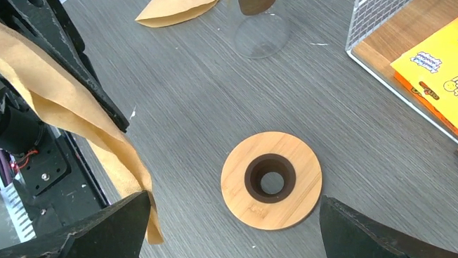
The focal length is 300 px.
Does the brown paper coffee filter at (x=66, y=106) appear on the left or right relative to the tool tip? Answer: left
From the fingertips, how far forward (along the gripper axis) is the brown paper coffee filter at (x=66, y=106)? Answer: 1.1 cm
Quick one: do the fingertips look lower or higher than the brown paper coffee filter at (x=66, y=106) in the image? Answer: lower
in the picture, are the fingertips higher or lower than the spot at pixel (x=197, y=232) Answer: higher
